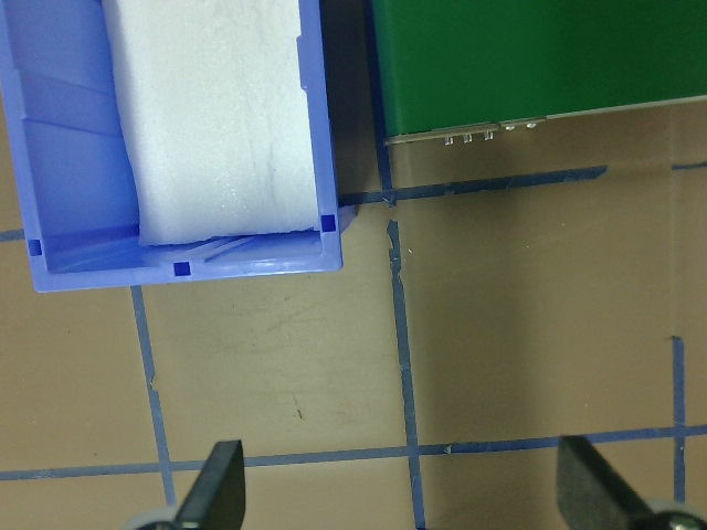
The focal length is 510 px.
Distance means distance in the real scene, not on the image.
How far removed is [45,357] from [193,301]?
6.22 inches

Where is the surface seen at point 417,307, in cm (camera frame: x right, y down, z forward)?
(5.4, 3.6, 45.9)

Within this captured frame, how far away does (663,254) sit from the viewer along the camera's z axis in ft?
1.436

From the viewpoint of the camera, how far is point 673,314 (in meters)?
0.445

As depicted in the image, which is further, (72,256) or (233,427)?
(233,427)

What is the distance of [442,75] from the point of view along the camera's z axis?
0.358m

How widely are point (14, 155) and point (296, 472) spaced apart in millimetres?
354

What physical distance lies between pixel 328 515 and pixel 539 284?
297 millimetres

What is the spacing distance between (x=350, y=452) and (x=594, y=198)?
317 mm

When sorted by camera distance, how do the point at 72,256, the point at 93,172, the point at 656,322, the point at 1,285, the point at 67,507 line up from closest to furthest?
the point at 72,256, the point at 93,172, the point at 656,322, the point at 1,285, the point at 67,507

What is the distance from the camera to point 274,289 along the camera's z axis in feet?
1.523

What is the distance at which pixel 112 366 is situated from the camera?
0.486 metres

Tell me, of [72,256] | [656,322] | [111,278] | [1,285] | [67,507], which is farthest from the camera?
[67,507]

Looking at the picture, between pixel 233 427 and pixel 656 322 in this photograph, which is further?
pixel 233 427

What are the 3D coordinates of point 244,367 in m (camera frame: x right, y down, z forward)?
(-0.104, 0.093, 0.478)

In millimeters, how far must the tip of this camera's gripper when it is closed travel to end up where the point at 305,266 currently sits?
173

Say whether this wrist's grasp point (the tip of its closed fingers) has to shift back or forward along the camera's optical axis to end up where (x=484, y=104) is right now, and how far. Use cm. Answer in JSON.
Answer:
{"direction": "forward", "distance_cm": 19.9}

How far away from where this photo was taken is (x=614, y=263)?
1.449ft

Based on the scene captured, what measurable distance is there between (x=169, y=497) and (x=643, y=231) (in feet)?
1.657

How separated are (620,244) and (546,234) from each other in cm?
6.3

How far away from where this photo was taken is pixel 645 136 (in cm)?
42.3

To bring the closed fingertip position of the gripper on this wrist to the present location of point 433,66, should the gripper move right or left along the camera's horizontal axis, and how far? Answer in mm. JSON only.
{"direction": "right", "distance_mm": 41}

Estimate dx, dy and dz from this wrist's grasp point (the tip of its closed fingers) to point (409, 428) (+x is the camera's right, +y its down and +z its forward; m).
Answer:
(0.037, 0.094, 0.317)

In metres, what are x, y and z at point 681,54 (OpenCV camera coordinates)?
(0.222, -0.146, 0.349)

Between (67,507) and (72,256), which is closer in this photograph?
(72,256)

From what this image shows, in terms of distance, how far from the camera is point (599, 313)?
449 mm

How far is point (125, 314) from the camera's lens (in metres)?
0.477
